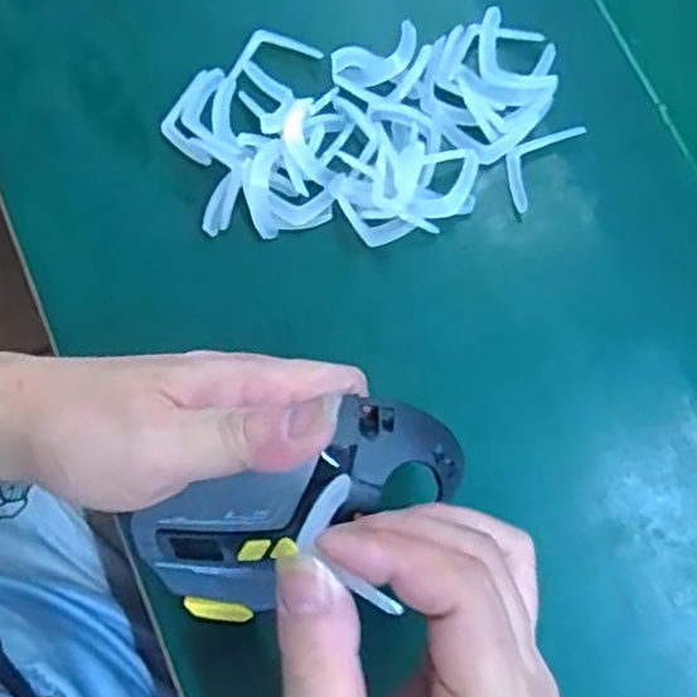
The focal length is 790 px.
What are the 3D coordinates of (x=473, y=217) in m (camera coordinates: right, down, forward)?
(0.057, -0.060, 0.360)

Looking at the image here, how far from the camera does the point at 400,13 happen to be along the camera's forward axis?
14.96 inches

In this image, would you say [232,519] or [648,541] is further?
[648,541]

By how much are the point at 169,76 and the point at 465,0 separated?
14.6 centimetres

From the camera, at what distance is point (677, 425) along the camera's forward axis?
0.34 m

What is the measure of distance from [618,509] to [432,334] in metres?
0.11

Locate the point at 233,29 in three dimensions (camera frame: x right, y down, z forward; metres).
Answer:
(-0.055, -0.154, 0.378)

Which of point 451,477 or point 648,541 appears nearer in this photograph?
point 451,477

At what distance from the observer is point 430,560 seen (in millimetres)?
216

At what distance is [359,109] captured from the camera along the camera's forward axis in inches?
14.43

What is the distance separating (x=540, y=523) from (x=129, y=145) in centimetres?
25.4

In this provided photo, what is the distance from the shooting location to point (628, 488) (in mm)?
337

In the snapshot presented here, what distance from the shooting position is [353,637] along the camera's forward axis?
220mm

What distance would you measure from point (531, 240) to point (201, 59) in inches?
7.03

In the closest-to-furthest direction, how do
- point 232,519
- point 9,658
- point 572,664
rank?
point 232,519
point 572,664
point 9,658

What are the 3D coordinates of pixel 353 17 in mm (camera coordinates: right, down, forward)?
(2, -161, 381)

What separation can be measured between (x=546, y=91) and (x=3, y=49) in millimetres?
261

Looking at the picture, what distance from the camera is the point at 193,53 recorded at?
0.38 m

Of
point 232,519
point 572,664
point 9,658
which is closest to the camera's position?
point 232,519

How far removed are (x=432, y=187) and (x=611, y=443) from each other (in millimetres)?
138

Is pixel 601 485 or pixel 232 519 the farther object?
pixel 601 485

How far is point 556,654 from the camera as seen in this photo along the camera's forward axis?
1.064 ft

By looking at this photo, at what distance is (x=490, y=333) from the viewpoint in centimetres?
35.6
